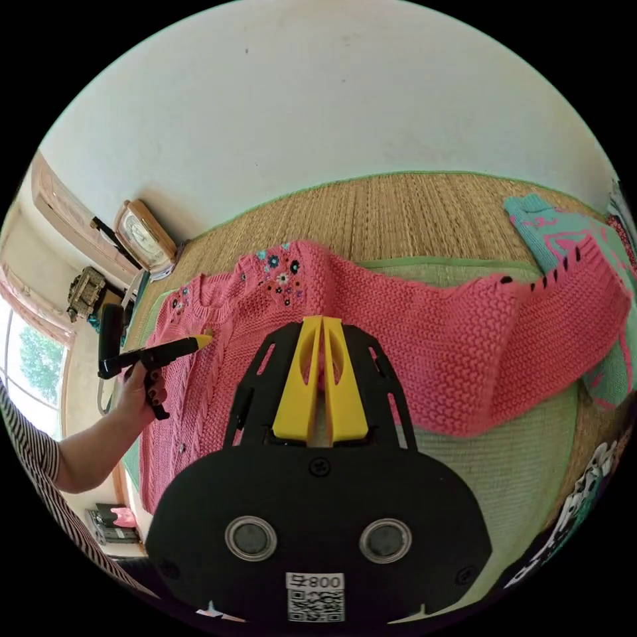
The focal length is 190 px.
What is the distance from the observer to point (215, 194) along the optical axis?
1.334 feet

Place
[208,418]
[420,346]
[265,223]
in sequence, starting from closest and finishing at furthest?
[420,346], [208,418], [265,223]

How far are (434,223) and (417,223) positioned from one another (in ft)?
0.096

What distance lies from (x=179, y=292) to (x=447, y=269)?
56.6 cm

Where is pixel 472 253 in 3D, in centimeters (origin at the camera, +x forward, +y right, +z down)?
(20.1, 21.0, -9.9)

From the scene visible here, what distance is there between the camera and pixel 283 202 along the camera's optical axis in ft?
1.308

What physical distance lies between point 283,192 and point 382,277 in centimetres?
37.5

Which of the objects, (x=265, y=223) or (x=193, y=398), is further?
(x=265, y=223)

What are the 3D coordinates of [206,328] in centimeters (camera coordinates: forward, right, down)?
(30.5, -21.1, 0.8)

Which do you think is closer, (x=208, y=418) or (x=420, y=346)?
(x=420, y=346)

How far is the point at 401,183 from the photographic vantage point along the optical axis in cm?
29.1

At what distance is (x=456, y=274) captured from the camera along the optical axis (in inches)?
7.79

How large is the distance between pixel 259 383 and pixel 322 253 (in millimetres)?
208

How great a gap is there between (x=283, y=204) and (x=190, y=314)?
0.335 metres

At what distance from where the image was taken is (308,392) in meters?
0.073

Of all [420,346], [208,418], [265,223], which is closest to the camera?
[420,346]

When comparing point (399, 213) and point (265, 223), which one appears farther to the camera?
point (265, 223)

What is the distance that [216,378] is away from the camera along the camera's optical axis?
259mm

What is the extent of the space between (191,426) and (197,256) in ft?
1.601

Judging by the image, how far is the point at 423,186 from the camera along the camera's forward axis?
0.273m

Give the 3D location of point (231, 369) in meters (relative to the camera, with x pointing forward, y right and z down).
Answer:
(0.254, -0.133, 0.066)

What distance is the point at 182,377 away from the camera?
11.40 inches

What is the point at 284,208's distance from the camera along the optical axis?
38.3cm
